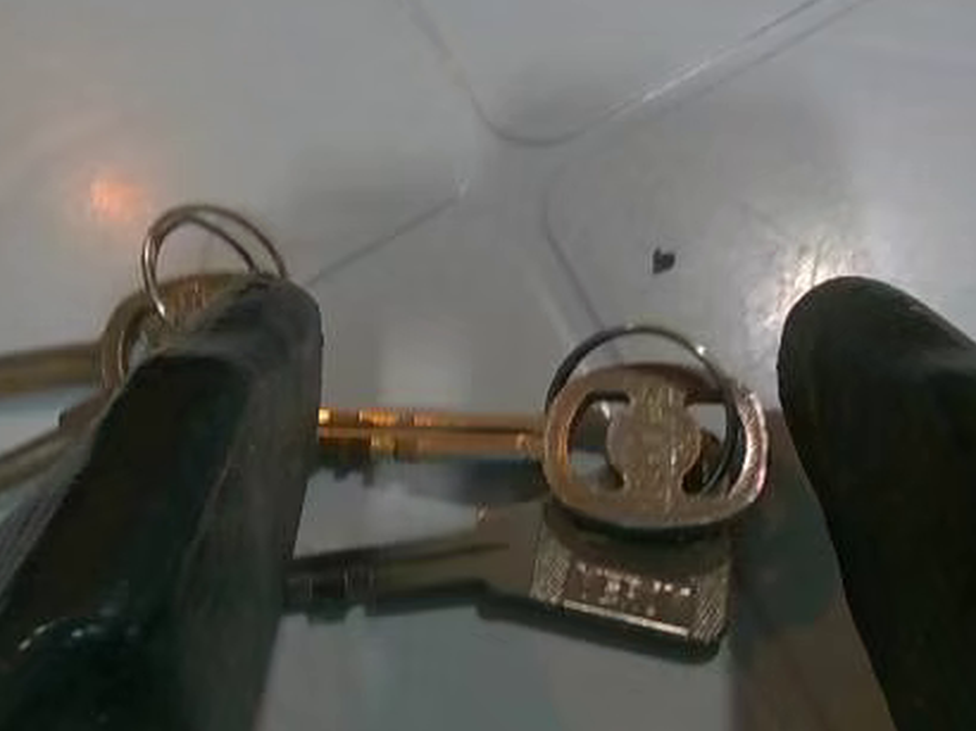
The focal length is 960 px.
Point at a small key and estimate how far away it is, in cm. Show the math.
Pixel: (653, 589)
Edge pixels: (356, 548), (730, 587)
Apparent size = √((730 − 356)² + (587 − 548)²) = 376 px
Actual size ≈ 4.1 cm
Depth = focal length × actual size / apparent size = 960 × 4.1 / 376 = 10.5 cm
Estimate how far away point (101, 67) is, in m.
0.171
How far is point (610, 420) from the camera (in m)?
0.108
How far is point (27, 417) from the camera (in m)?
0.129
